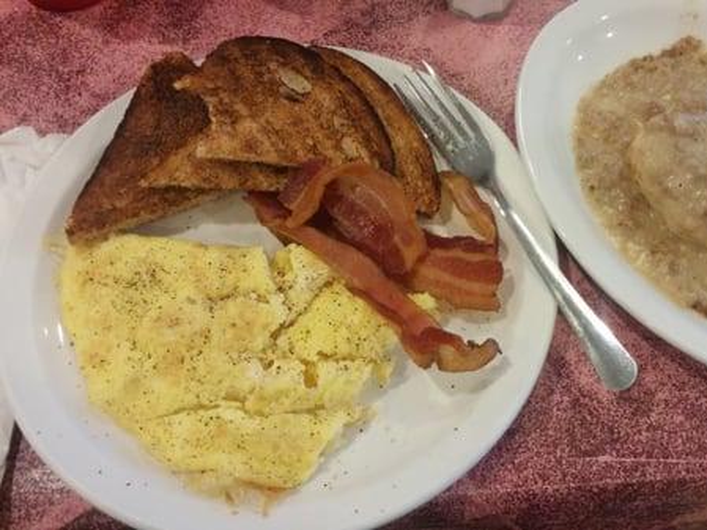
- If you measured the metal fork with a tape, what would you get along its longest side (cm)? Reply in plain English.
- I'd put the metal fork at 17.8 cm.
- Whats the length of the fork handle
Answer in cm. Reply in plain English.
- 11.3 cm end to end.
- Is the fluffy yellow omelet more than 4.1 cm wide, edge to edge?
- Yes
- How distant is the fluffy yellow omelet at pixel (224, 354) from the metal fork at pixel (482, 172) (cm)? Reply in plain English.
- Close to 15.4 cm.
